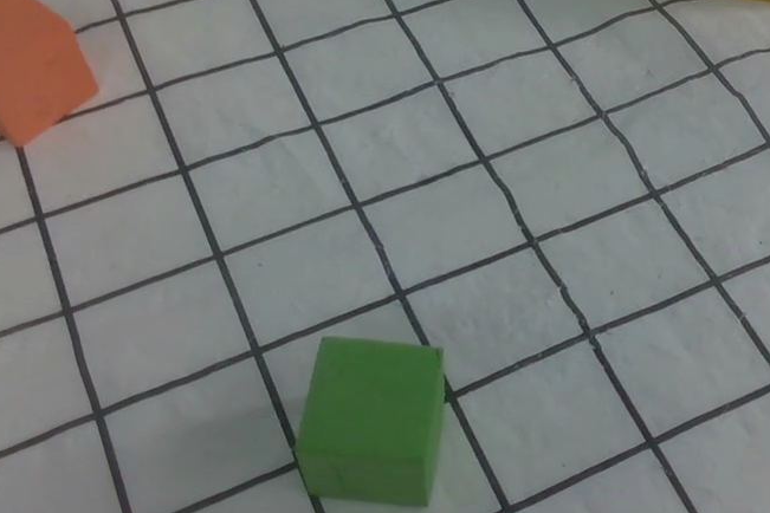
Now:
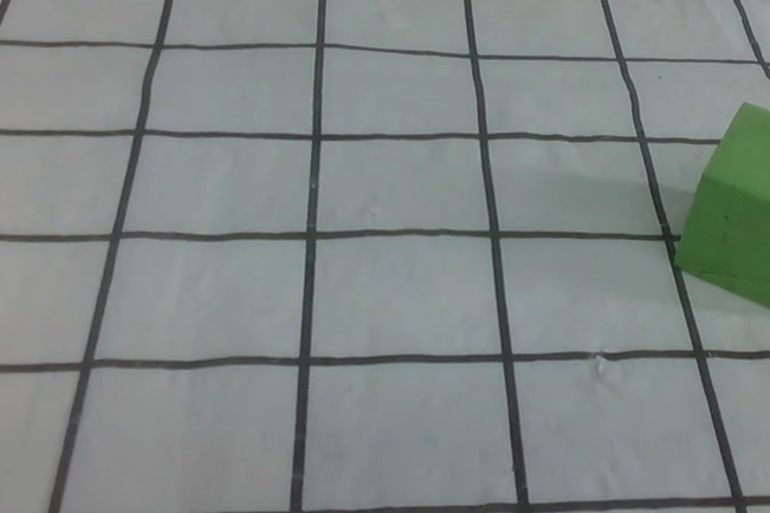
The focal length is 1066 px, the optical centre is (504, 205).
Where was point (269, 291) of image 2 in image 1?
out of view
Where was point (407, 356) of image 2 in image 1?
out of view
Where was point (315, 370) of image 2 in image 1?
out of view
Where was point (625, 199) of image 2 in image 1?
[251, 431]
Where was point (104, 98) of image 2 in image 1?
out of view
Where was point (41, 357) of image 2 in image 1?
out of view
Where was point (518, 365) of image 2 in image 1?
out of view
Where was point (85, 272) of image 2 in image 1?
out of view
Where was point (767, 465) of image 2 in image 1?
out of view
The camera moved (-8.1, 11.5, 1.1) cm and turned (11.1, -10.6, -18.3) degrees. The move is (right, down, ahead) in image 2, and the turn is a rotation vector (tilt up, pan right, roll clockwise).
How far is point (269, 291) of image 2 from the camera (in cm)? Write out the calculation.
In image 1: out of view, so can't triangulate
Estimated depth ≈ 27.0 cm
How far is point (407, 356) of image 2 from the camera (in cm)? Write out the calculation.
In image 1: out of view, so can't triangulate
Estimated depth ≈ 26.1 cm
